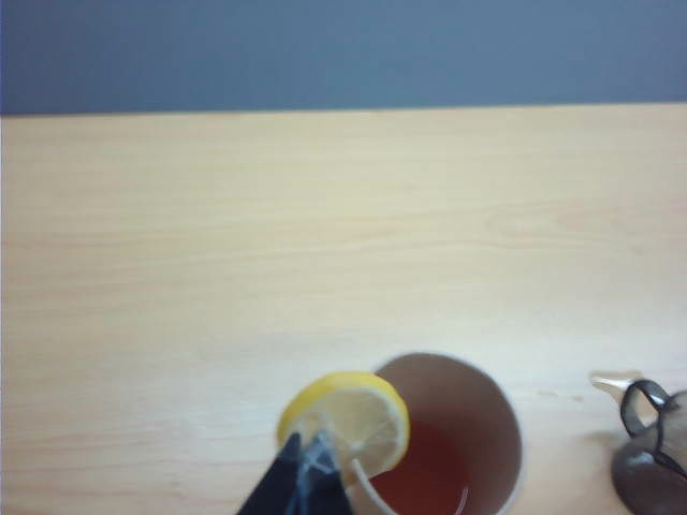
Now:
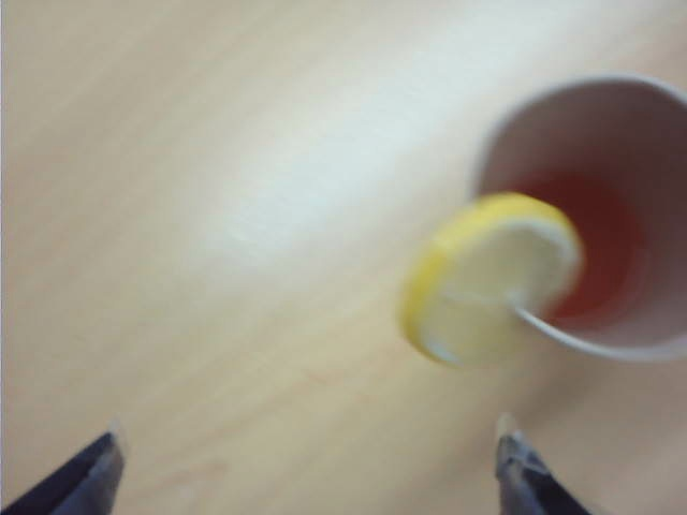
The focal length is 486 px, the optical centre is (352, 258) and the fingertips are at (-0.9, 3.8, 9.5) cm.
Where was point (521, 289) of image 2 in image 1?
[364, 445]
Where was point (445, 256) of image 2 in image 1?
[329, 385]
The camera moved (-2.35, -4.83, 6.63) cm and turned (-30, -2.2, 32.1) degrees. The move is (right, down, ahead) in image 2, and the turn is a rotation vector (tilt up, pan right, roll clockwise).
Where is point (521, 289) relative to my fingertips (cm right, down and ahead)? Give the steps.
Same point in image 1: (364, 445)
Lens distortion: small
Without the rotation = (364, 445) rotated by (30, 2.2, -32.1) degrees = (406, 156)
Parallax in y = 156 - 289 = -133 px
Pixels from centre = 156 - 258 = -102 px
Depth = (focal length * move down - pixels from centre * move ahead) / parallax = (486 * (-4.83) - (-102) * 6.63) / (-133) = (-2347.38 - (-676.26)) / (-133) = -1671.12 / (-133) = 12.6 cm
Right of the camera = (x - centre x) * depth / focal length = (521 - 352) * 12.6 / 486 = 4.4 cm
Down from the camera = (y - centre y) * depth / focal length = (289 - 258) * 12.6 / 486 = 0.8 cm
From the fingertips = (right, down, depth) - fingertips = (4.4, 0.8, 12.6) - (-0.9, 3.8, 9.5) = (5.3, -3.0, 3.1) cm
Between the fingers? no
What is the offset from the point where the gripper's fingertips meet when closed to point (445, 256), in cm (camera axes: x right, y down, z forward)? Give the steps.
Same point in image 1: (329, 385)
Lens distortion: small
Without the rotation = (329, 385) rotated by (30, 2.2, -32.1) degrees = (347, 125)
Parallax in y = 125 - 256 = -131 px
Pixels from centre = 125 - 258 = -133 px
Depth = (focal length * move down - pixels from centre * move ahead) / parallax = (486 * (-4.83) - (-133) * 6.63) / (-131) = (-2347.38 - (-881.79)) / (-131) = -1465.59 / (-131) = 11.2 cm
Right of the camera = (x - centre x) * depth / focal length = (445 - 352) * 11.2 / 486 = 2.1 cm
Down from the camera = (y - centre y) * depth / focal length = (256 - 258) * 11.2 / 486 = 0.0 cm
From the fingertips = (right, down, depth) - fingertips = (2.1, 0.0, 11.2) - (-0.9, 3.8, 9.5) = (3.0, -3.8, 1.7) cm
Between the fingers? no
